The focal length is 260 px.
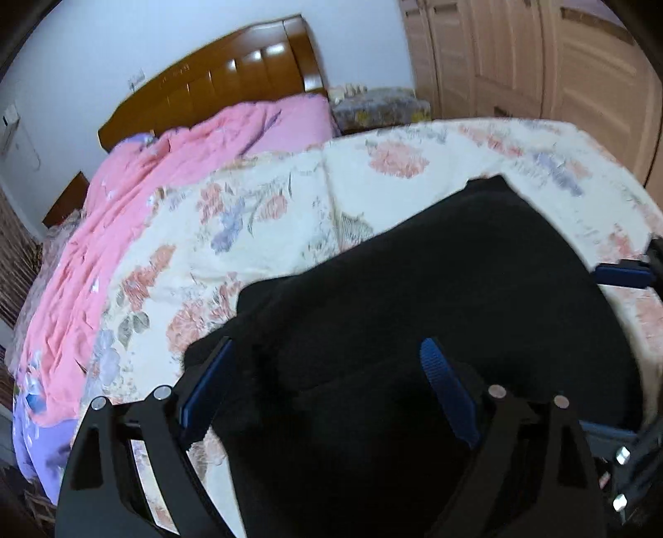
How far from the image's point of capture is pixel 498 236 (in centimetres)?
15.9

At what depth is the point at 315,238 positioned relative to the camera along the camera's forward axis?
0.291 metres

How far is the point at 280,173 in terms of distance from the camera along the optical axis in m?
0.407

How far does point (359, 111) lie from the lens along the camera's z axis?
1180mm

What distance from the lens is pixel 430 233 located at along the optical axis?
0.548ft

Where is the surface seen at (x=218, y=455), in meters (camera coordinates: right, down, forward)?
(-0.099, 0.162, 0.168)

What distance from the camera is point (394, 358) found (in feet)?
0.432

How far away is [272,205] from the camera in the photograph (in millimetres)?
357

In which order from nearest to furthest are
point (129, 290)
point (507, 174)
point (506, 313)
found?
point (506, 313)
point (507, 174)
point (129, 290)

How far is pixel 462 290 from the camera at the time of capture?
0.476 feet

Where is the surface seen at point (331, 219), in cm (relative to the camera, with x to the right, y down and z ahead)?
(0.1, -6.4, 30.4)

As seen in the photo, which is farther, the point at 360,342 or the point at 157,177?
the point at 157,177

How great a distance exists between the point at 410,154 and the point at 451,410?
0.370 m

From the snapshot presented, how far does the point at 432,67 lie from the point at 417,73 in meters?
0.277

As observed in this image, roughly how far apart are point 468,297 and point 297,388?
4.53 inches

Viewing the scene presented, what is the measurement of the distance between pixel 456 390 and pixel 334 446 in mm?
74

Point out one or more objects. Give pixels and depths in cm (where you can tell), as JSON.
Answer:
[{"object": "headboard", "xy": [220, 79], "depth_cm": 112.9}, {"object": "wardrobe", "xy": [518, 62]}, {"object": "pink blanket", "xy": [124, 232], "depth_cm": 58.3}, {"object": "pants", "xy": [435, 331]}]

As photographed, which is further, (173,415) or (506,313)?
(506,313)
